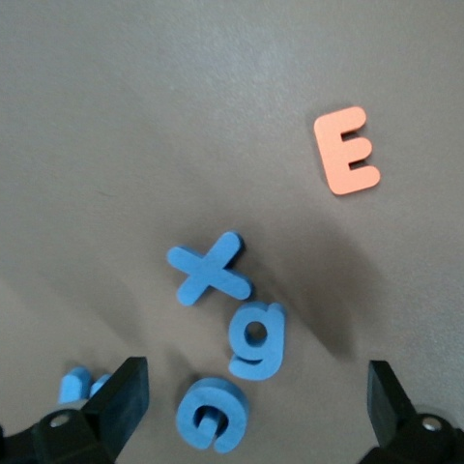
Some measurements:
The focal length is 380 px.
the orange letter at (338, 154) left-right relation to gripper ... right
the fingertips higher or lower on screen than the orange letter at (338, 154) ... lower
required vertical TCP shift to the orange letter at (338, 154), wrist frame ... up by 96mm
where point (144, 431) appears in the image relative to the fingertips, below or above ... below
